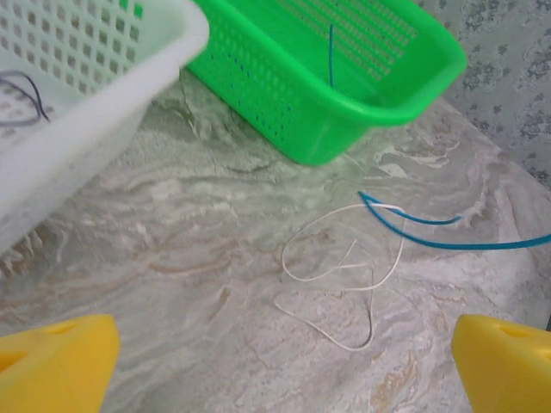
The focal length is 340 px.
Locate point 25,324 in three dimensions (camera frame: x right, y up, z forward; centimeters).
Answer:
(-13.0, -6.0, 17.0)

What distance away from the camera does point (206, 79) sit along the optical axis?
310 millimetres

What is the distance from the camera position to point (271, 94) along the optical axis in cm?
26.0

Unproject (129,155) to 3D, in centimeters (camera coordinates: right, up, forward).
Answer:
(-11.2, 3.9, 25.0)

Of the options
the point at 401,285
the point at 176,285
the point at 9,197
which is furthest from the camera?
the point at 401,285

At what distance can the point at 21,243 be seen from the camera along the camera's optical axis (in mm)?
190

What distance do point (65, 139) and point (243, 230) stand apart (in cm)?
14.6

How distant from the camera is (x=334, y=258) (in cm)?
26.4

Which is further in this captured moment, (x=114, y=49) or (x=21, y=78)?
(x=21, y=78)

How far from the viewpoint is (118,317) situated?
18.7cm

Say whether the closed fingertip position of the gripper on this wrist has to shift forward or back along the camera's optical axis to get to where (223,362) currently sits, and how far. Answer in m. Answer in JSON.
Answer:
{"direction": "forward", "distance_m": 0.100}

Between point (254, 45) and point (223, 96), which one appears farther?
point (223, 96)

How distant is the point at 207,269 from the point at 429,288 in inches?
7.25

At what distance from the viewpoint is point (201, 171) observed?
26.6 cm

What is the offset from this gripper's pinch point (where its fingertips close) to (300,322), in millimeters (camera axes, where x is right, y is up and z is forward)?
(13, -42, 132)

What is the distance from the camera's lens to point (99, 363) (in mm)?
87

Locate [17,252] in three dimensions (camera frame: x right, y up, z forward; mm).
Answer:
(-147, -26, 187)

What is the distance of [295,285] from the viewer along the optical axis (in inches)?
9.39

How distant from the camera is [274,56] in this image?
0.218m

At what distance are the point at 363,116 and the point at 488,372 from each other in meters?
0.169

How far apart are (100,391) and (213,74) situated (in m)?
0.266

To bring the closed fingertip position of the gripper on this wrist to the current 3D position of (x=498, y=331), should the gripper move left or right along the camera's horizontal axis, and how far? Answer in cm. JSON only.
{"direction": "right", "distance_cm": 5.0}

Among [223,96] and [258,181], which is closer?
[258,181]

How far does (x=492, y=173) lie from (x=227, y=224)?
367 millimetres

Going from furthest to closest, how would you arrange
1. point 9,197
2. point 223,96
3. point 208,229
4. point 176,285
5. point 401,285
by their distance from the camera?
point 223,96 > point 401,285 > point 208,229 > point 176,285 > point 9,197

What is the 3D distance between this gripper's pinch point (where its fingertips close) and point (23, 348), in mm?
60

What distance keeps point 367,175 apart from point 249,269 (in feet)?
0.547
